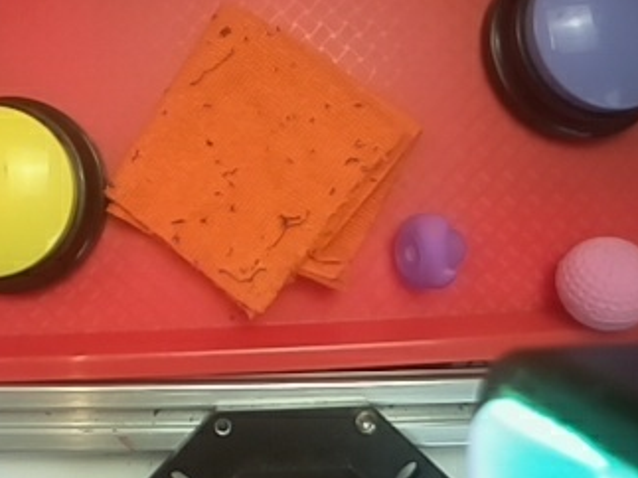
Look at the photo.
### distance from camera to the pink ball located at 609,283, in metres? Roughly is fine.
Looks like 0.26m.

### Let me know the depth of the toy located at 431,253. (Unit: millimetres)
Looks like 269mm.

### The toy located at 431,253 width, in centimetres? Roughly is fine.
3cm

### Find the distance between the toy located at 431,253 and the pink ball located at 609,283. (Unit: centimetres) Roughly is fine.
~7cm

